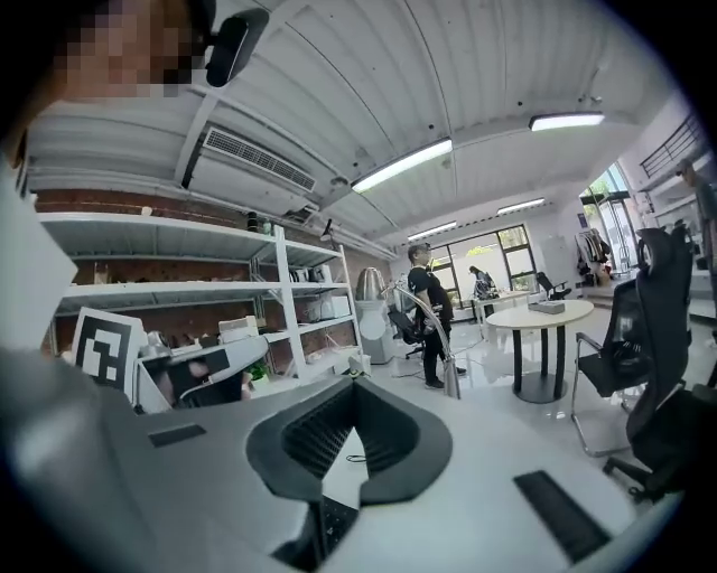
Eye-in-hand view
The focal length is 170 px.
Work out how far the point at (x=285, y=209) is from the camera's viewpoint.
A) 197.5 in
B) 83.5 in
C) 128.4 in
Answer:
B
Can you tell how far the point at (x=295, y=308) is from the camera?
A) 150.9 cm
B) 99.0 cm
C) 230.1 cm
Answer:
C
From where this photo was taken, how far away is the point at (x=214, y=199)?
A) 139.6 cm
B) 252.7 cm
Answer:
A
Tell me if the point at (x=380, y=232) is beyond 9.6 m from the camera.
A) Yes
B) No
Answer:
B
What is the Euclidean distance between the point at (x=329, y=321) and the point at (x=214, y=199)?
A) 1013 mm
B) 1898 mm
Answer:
B
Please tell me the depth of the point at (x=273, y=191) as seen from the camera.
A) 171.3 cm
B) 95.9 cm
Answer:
A
